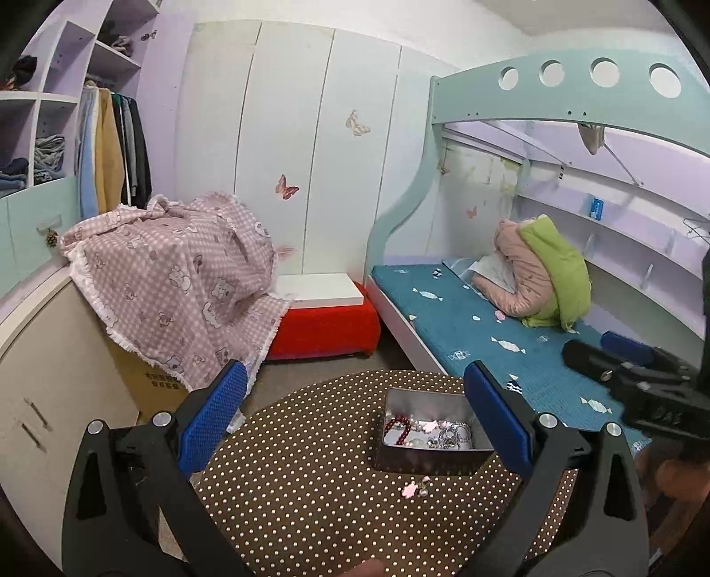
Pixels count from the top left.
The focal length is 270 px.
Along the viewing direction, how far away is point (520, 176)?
approximately 166 centimetres
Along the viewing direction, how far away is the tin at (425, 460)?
approximately 26 centimetres
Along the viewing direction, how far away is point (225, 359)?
approximately 78 centimetres
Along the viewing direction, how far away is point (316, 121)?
approximately 121 centimetres
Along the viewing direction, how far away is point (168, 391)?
approximately 78 centimetres
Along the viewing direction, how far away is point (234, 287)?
approximately 91 centimetres
